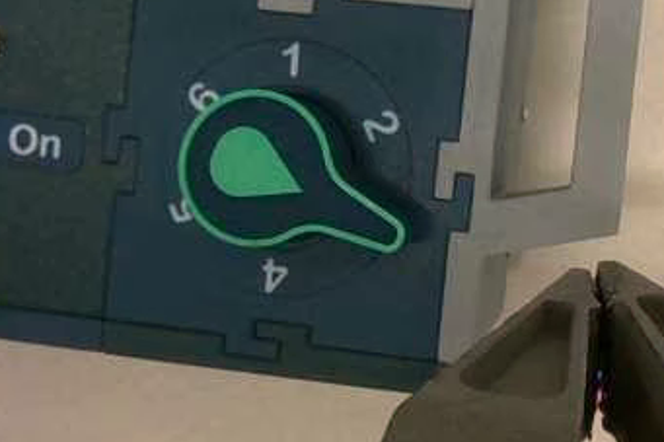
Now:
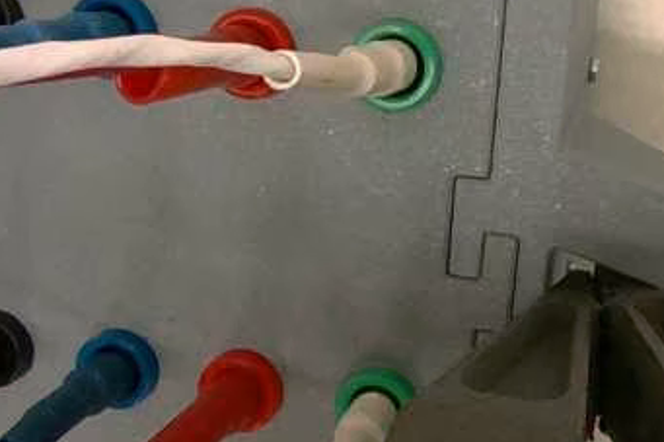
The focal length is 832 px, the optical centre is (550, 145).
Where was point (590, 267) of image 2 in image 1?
out of view
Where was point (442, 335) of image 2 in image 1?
out of view
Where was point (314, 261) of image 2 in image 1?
out of view
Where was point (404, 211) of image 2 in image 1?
out of view
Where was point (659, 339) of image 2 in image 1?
on the gripper
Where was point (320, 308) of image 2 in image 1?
out of view
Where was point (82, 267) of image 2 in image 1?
out of view
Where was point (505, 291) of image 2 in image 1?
out of view
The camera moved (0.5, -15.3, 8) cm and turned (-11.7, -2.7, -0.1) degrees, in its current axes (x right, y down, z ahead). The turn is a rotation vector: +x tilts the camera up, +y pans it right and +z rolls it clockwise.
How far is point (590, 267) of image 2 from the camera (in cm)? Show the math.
Match in image 1: out of view, so can't triangulate
Depth by eye ~ 13.4 cm
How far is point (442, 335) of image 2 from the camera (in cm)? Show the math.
Match in image 1: out of view, so can't triangulate
Depth by eye ~ 13.6 cm
